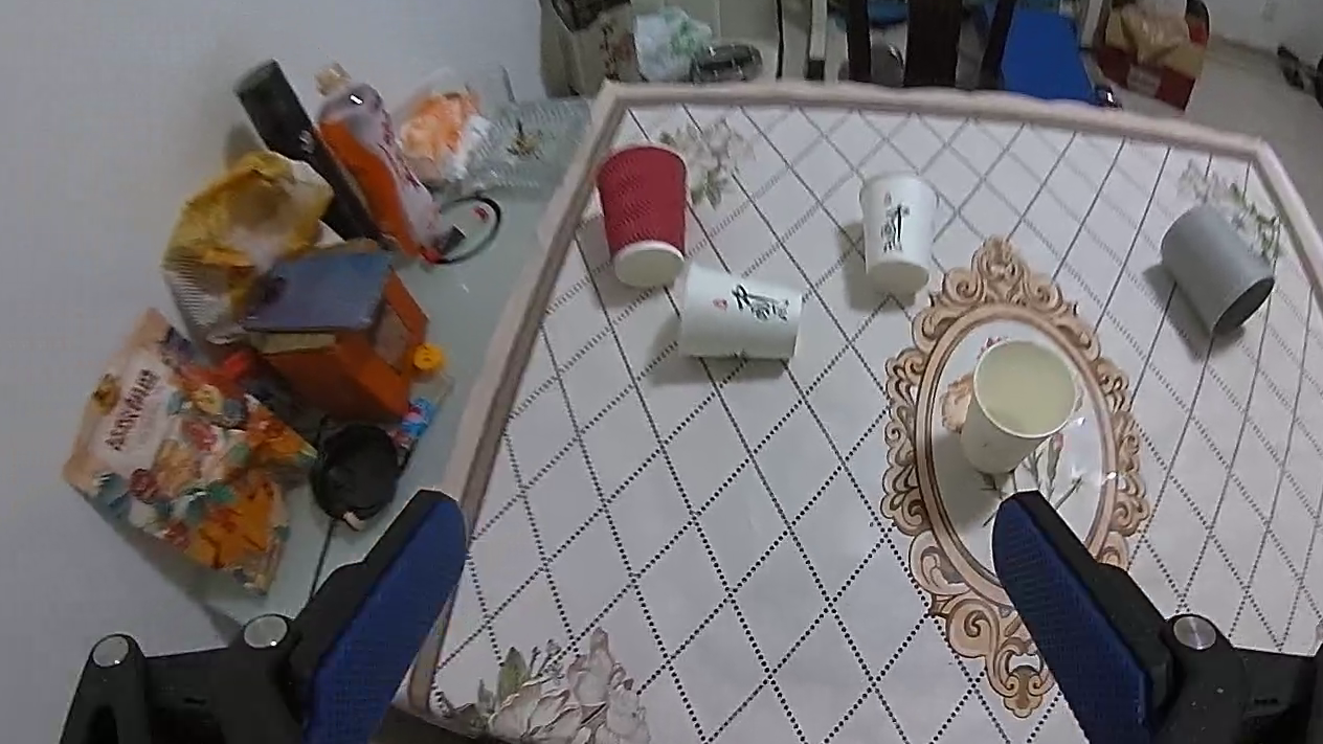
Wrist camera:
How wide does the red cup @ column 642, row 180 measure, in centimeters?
7 centimeters
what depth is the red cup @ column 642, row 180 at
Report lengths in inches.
21 inches
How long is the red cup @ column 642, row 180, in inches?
5 inches
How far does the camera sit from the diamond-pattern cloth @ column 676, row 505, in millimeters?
437 millimeters
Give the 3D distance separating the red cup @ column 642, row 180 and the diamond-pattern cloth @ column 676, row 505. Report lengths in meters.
0.27 meters
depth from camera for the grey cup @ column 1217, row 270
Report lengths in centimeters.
43 centimeters
